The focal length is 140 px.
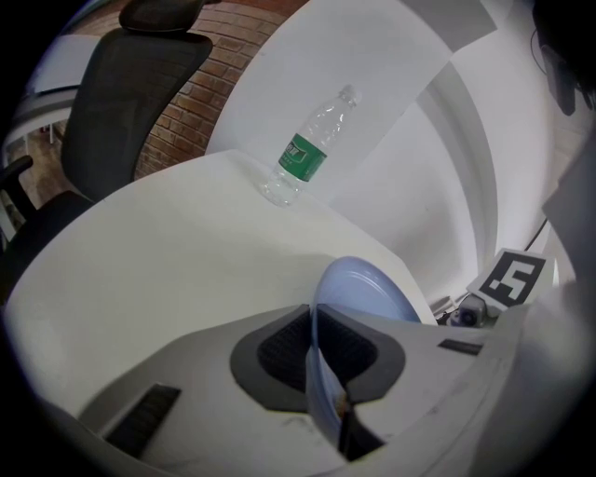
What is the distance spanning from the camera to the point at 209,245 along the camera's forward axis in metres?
0.12

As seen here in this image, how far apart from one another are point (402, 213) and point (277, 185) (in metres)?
0.64

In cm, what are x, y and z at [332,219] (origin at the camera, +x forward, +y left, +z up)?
(38.3, -7.9, 4.5)

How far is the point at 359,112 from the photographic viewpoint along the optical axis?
0.28 meters

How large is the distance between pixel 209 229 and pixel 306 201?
0.865 feet

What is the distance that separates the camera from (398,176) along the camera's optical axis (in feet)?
1.64

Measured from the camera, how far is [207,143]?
1.478 ft

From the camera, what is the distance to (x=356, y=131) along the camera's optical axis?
1.011 feet

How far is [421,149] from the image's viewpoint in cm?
45.2

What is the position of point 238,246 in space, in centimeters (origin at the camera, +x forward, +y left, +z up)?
(14.4, 7.2, -1.2)

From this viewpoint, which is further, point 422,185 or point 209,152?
point 422,185

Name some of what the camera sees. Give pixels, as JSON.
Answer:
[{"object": "black office chair", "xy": [129, 83]}, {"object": "water bottle", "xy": [307, 149]}]

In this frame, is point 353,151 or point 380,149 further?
point 380,149

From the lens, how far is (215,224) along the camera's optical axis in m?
0.14

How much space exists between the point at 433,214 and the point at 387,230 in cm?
32.2

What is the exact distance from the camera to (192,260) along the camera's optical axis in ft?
0.33

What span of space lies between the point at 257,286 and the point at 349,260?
13.3cm

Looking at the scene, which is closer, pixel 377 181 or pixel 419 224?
pixel 377 181
